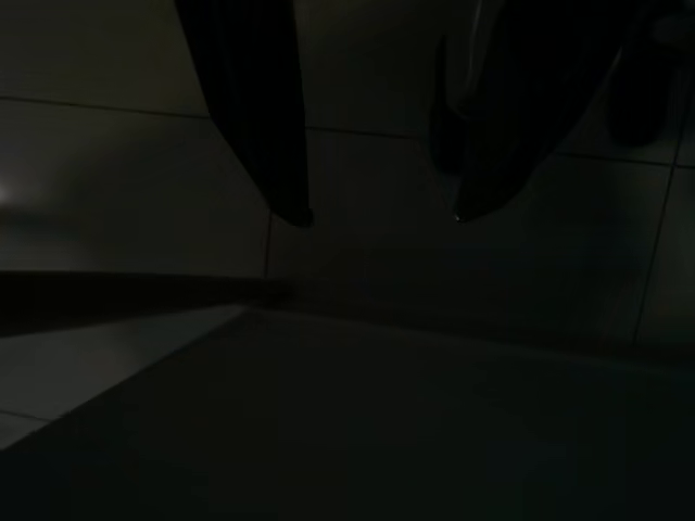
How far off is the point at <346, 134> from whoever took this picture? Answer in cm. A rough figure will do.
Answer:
64 centimeters.
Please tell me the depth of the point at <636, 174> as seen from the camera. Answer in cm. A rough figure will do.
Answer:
60 centimeters.
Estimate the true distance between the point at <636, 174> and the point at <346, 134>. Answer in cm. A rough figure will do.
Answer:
41 centimeters.
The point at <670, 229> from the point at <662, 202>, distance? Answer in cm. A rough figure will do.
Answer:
4 centimeters.
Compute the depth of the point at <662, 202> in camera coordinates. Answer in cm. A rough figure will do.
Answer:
60 centimeters.
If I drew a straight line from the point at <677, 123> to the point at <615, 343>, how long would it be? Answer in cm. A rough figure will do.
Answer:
32 centimeters.
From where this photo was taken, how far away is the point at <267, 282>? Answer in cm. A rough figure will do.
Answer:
67 centimeters.
